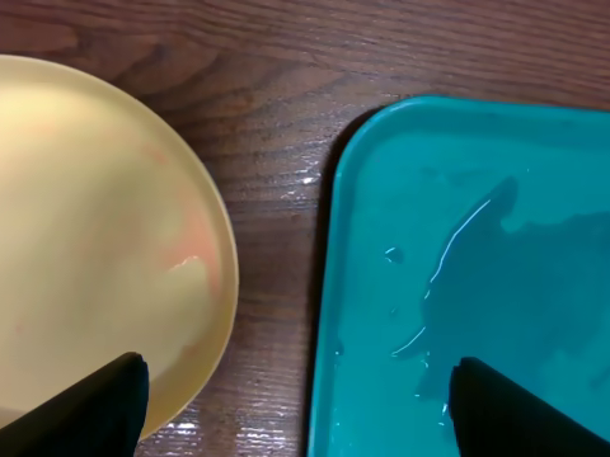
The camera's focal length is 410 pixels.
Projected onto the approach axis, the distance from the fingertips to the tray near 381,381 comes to 10.3 centimeters.
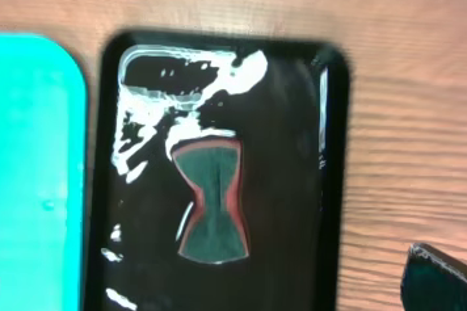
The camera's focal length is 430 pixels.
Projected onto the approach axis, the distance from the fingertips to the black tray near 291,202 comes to 20.5 centimeters.
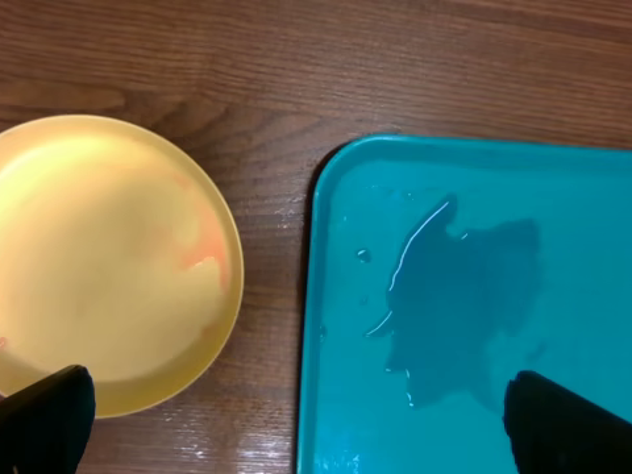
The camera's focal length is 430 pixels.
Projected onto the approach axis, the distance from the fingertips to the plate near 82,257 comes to 17.1 centimeters.
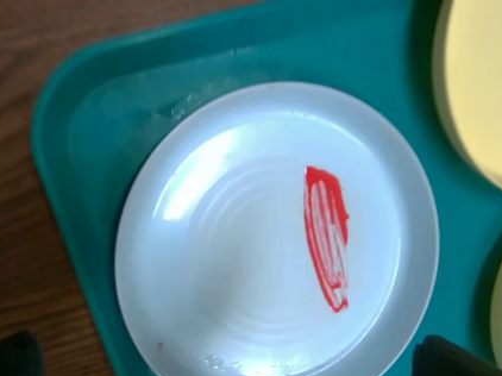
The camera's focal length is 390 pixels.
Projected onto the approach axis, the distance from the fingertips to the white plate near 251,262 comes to 11.8 centimeters.
